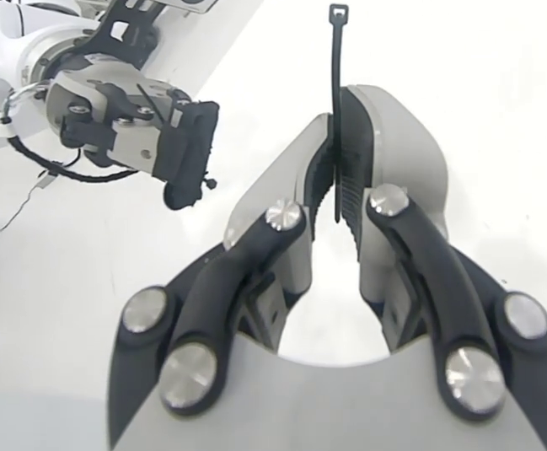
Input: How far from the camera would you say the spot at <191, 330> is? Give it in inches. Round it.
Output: 3 inches.
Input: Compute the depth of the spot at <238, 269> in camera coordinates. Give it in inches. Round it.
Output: 3 inches.
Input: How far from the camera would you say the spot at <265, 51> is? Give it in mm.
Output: 526 millimeters.
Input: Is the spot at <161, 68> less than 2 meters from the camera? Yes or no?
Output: No.
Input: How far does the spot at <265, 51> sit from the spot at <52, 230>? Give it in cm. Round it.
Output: 283 centimeters.
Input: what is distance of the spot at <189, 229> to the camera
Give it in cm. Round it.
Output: 55 centimeters.
